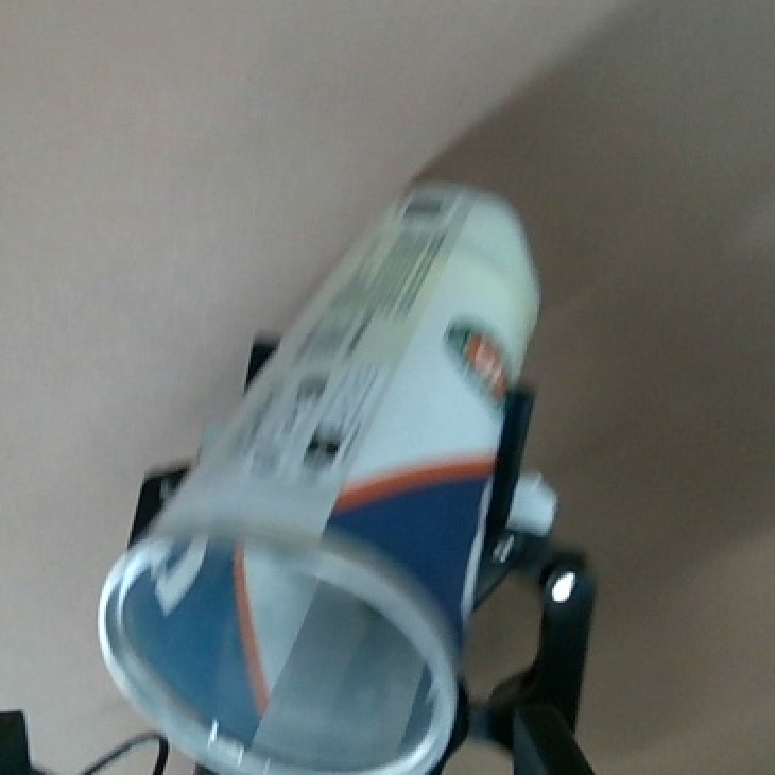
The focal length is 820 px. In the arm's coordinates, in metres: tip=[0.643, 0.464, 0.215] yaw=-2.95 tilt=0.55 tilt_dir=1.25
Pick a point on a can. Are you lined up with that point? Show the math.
Can: at (287, 610)
Going straight down, the gripper lands at: (300, 654)
Offset right in the picture ≈ -0.004 m
Offset up in the picture ≈ 0.008 m
Picture right, in the arm's axes = (cos(yaw), sin(yaw)) = (cos(-2.95), sin(-2.95)) = (-0.982, -0.190)
Picture up, in the arm's axes = (-sin(yaw), cos(yaw)) = (0.190, -0.982)
Move = offset right × picture right + offset up × picture up = -0.004 × (-0.982, -0.190) + 0.008 × (0.190, -0.982) = (0.005, -0.007) m
New position = tip + move = (0.643, 0.464) + (0.005, -0.007) = (0.648, 0.457) m
Length of the move = √(0.005² + (-0.007)²) = 0.009 m
Lined up (within 0.02 m)? 0.009 < 0.02, so yes
